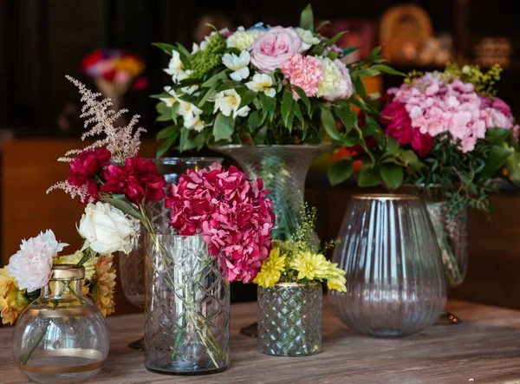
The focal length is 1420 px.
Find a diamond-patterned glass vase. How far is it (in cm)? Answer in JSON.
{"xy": [185, 307], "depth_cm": 200.7}
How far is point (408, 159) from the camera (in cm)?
244.9
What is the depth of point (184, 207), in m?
1.991
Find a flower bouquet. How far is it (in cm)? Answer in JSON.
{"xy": [266, 103], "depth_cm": 222.4}
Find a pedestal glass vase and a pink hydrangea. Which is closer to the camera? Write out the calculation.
Pedestal glass vase: pixel (159, 224), depth: about 221.1 cm
Pink hydrangea: pixel (451, 109), depth: about 245.9 cm
Comparison: 221.1 < 245.9
Answer: pedestal glass vase
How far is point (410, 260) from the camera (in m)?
2.234
